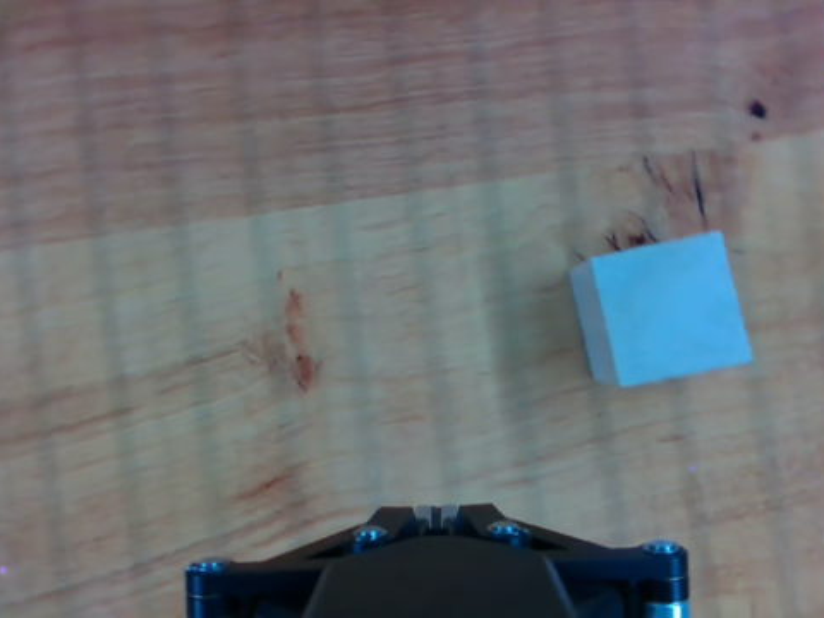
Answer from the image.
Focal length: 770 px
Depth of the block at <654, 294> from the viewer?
33.8 cm
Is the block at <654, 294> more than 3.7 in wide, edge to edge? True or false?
false
